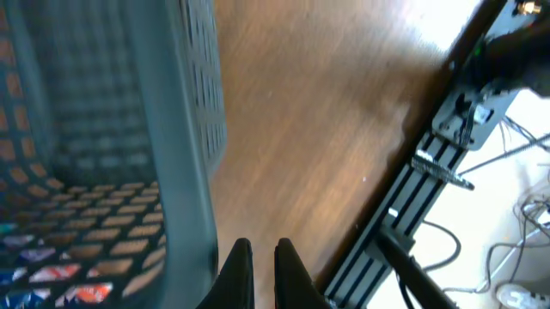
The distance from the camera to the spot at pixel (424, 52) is 14 in.
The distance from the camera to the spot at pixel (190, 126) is 3 in.
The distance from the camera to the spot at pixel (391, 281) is 15 in.
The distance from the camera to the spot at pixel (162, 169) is 3 in.
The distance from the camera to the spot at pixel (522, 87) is 10 in.
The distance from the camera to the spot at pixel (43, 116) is 13 in.
